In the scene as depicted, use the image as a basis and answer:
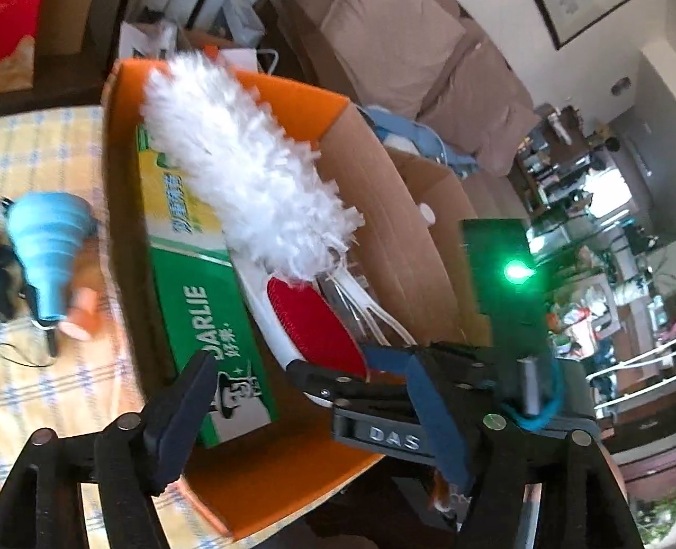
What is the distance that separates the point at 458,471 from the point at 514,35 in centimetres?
182.0

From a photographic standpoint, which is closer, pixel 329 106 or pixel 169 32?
pixel 329 106

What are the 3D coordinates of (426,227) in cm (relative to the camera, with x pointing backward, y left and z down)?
(-32.1, -8.9, -4.7)

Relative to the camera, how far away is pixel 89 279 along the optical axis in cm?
18.5

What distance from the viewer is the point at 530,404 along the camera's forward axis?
112 millimetres

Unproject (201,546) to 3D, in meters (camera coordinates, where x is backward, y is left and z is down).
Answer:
(-0.165, 0.095, 0.204)

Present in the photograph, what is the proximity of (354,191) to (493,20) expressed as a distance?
4.609 ft

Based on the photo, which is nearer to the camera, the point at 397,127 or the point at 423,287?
the point at 423,287

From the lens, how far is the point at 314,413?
0.254 m

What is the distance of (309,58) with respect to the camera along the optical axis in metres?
0.584

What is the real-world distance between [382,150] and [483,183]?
1497 mm

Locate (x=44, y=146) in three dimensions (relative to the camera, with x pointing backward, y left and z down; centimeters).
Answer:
(-18.5, 25.6, -11.5)

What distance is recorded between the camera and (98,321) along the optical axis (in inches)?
7.27

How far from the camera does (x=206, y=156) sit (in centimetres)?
19.6

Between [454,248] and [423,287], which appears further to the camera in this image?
[454,248]

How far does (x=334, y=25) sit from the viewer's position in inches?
27.10

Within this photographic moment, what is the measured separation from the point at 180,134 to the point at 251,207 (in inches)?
2.96

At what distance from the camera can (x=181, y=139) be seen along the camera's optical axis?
0.638 feet

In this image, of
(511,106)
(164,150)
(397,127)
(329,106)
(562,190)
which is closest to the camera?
(164,150)

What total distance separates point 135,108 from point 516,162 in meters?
2.219

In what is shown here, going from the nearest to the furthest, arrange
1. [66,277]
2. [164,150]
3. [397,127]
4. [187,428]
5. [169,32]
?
1. [187,428]
2. [66,277]
3. [164,150]
4. [169,32]
5. [397,127]

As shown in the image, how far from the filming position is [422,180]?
53.6 centimetres

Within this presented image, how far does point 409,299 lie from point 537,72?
202.5cm
